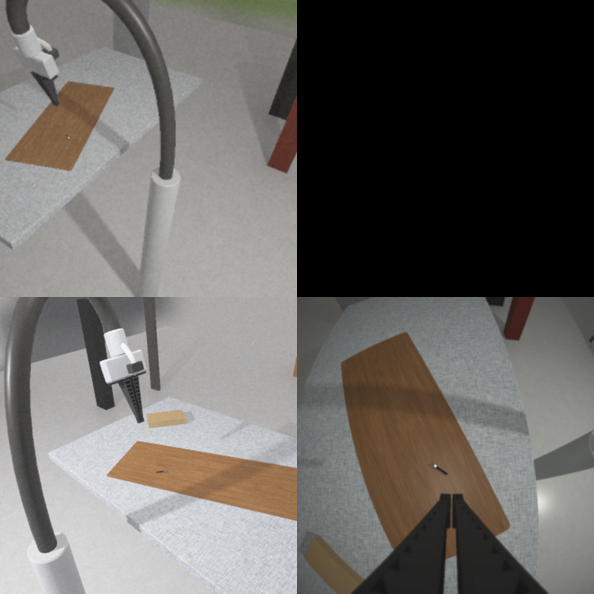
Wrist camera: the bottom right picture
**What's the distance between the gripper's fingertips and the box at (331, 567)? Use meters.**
approx. 0.331 m

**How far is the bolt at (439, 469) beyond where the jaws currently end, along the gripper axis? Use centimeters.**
approx. 16.6 cm

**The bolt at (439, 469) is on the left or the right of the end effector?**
left

